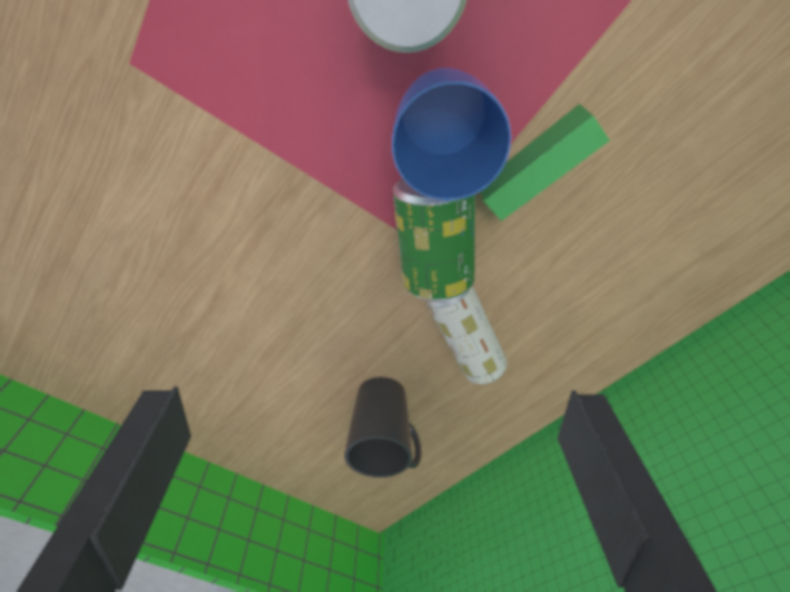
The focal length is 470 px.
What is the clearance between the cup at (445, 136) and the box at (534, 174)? 0.033 metres
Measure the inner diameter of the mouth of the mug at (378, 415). 0.073 metres
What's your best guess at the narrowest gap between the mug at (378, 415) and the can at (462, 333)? 0.089 metres
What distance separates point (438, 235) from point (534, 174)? 0.100 metres
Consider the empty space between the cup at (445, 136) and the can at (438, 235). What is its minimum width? 0.005 metres
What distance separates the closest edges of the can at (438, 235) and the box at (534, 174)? 0.008 metres
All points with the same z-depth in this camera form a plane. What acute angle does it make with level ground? 36 degrees
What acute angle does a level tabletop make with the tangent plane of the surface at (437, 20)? 1 degree
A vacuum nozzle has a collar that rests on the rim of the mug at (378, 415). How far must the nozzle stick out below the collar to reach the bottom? 0.094 metres
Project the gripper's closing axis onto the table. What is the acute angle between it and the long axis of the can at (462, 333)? 63 degrees
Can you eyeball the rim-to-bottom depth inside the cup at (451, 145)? 0.084 metres
